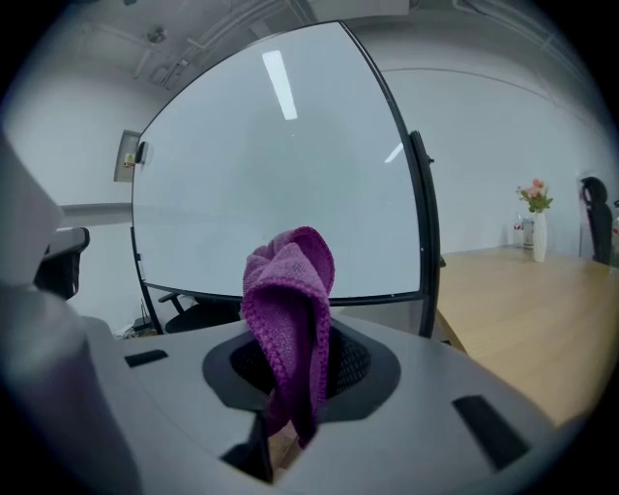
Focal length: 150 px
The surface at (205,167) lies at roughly 332mm from the camera.
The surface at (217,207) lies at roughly 334mm from the camera.
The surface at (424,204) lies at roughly 220mm from the camera.
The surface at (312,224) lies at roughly 281mm from the camera.
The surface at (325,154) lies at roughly 258mm from the camera.
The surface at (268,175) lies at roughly 291mm from the camera.
